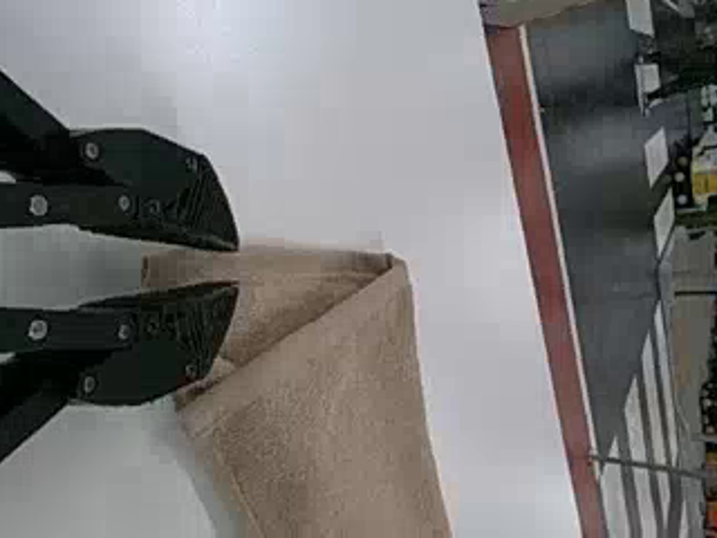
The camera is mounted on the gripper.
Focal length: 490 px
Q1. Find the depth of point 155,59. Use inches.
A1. About 9.4 inches.

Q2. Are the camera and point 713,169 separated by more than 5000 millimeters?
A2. Yep.

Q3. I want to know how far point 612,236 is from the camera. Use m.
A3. About 4.228 meters.

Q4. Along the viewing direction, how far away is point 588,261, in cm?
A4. About 357.5 centimeters.

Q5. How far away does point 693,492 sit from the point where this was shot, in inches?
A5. About 264.9 inches.

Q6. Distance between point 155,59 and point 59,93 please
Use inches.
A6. About 1.9 inches.

